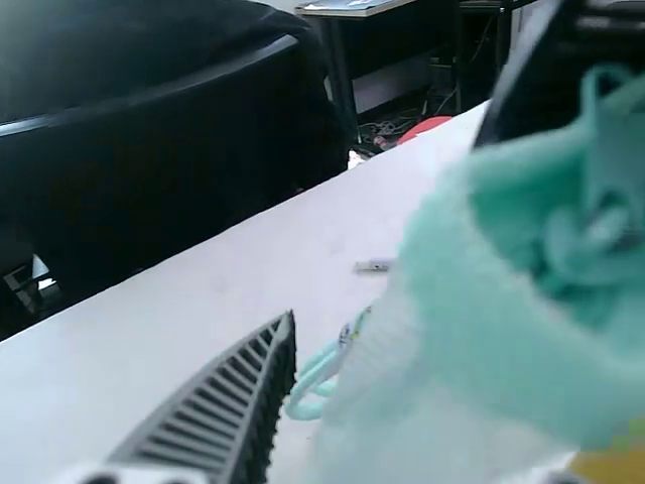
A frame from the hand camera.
1. What depth does the camera see the point at [351, 106] at?
(A) 3781 mm (B) 1528 mm (C) 5949 mm (D) 2404 mm
D
2. What depth does the camera see the point at [149, 297] at?
(A) 240 mm (B) 462 mm
B
3. What depth does the camera see the point at [383, 69] at?
(A) 6302 mm (B) 2464 mm (C) 10077 mm (D) 3941 mm
B
4. What depth does the camera see the point at [254, 265] at?
(A) 999 mm (B) 2088 mm (C) 478 mm (D) 229 mm
C
5. What depth does the camera see the point at [363, 238] at?
(A) 482 mm (B) 777 mm
A
6. What depth does the camera see the point at [275, 96] at?
(A) 965 mm (B) 675 mm (C) 1381 mm
B
7. Camera distance of the point at [324, 21]?
(A) 2180 mm (B) 785 mm (C) 3635 mm (D) 1308 mm
A
8. how far is it the point at [351, 106] to the point at [149, 297]
(A) 3404 mm (B) 2116 mm
B
